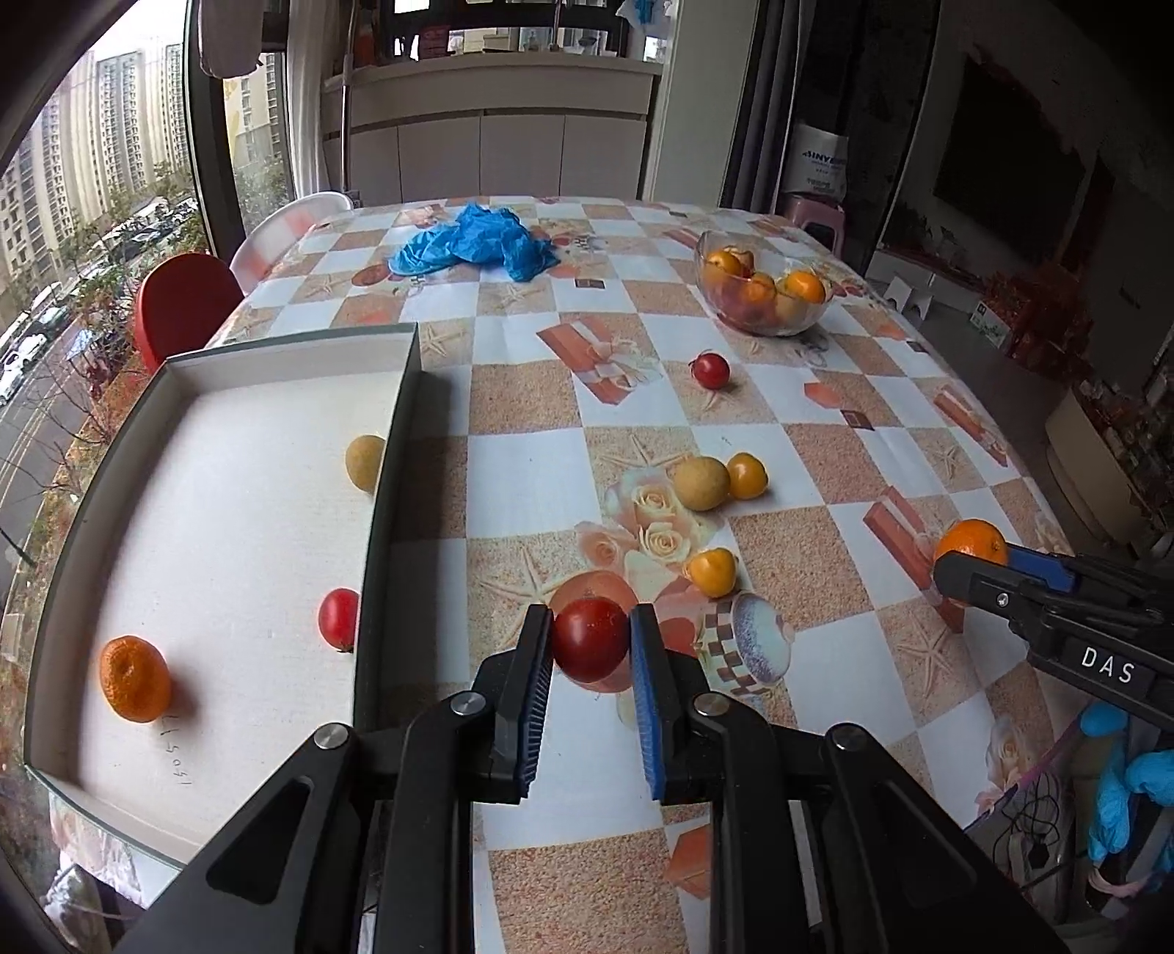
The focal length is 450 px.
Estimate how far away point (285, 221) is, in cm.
87.9
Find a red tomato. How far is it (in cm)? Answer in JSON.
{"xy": [588, 637], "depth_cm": 10.8}
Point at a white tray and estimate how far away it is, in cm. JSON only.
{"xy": [221, 514], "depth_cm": 17.9}
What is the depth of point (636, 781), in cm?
14.0
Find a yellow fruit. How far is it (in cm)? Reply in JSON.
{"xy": [711, 571], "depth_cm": 18.2}
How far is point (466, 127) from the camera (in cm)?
107.3
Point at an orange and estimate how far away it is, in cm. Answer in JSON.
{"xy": [976, 538], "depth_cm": 13.8}
